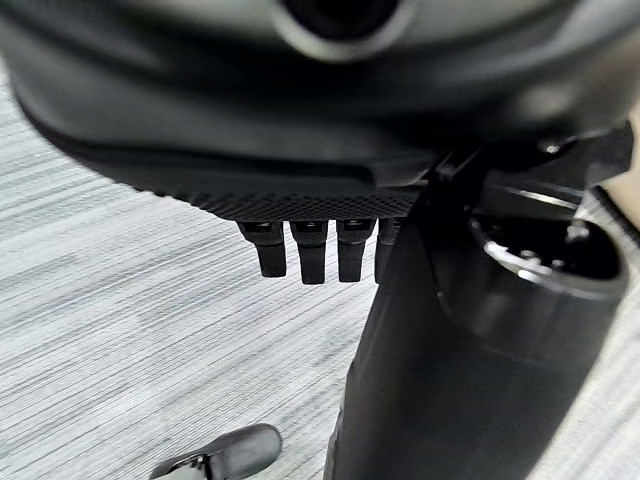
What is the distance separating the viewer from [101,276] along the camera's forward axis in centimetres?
56.6

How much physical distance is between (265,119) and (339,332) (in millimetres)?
604

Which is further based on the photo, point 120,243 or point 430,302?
point 120,243

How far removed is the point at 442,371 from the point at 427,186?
4.1cm

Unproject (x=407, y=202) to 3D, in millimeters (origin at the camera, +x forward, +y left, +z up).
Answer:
(85, -20, 14)

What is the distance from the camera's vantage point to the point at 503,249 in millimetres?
56

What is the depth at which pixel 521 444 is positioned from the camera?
65 mm

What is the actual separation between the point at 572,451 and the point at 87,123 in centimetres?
95.6

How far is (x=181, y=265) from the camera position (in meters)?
0.60

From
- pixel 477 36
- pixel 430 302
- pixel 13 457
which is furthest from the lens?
pixel 13 457

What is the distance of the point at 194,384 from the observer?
53.9 cm

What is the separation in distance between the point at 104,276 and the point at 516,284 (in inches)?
27.18

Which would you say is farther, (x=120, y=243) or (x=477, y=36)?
(x=120, y=243)

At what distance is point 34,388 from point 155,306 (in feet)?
0.71

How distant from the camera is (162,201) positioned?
0.63 meters

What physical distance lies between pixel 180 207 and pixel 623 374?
113.0 cm

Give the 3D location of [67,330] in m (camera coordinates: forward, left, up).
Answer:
(0.529, 0.467, -0.138)

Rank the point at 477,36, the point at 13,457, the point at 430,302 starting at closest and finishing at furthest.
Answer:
the point at 477,36 → the point at 430,302 → the point at 13,457

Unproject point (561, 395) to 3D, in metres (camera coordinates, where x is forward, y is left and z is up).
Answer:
(0.061, -0.046, -0.029)

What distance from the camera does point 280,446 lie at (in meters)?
0.53

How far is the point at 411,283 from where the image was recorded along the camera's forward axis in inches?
2.71

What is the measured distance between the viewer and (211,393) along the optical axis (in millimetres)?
540
